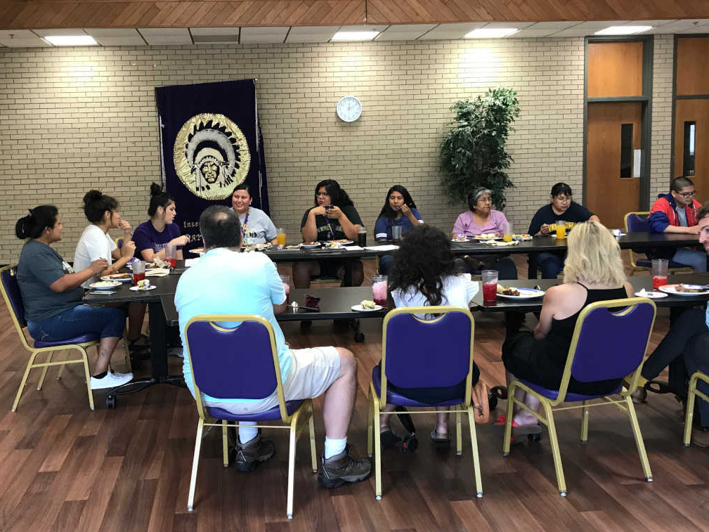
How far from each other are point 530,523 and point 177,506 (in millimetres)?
1609

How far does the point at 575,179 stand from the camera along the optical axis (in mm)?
11377

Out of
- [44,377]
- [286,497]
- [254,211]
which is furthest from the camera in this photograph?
[254,211]

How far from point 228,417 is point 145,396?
191 centimetres

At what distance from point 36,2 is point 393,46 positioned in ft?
16.1

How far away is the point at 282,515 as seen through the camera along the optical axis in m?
3.39

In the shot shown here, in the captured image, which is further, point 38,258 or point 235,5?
point 235,5

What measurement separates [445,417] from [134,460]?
1736 mm

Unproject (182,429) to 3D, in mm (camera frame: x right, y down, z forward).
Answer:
(-1047, 990, 4462)

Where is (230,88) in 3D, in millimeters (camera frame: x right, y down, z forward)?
(-1767, -2539, 10427)

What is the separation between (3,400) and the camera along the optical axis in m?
5.03

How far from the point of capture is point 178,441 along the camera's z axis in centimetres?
427

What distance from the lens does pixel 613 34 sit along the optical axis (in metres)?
10.9

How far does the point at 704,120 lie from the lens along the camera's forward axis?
11366 mm

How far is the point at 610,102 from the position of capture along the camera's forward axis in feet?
37.0

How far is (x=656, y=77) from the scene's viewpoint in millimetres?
11124

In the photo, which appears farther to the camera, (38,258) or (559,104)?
(559,104)

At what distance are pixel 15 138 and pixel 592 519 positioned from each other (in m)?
9.45

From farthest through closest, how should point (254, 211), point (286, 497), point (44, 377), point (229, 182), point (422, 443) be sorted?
point (229, 182) → point (254, 211) → point (44, 377) → point (422, 443) → point (286, 497)

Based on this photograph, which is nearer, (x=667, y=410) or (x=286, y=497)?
(x=286, y=497)

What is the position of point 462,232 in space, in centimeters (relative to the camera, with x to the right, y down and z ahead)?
(106, -34, 743)

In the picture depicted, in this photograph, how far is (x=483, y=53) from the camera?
35.8 feet

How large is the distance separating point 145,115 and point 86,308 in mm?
6088
